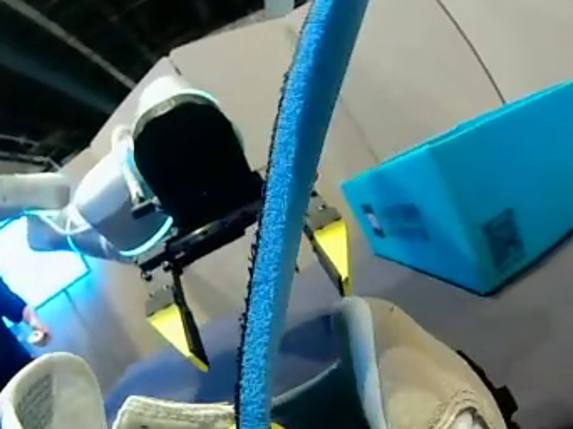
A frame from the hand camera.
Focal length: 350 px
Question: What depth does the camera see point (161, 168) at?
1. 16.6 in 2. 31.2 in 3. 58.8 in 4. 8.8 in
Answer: 4

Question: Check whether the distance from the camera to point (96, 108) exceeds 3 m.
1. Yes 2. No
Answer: 1

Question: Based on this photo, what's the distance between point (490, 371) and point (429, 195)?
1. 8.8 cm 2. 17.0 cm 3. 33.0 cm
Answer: 2

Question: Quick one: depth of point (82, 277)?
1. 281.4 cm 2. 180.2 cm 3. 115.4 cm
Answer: 2

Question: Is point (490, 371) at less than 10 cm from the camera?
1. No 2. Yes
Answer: 1

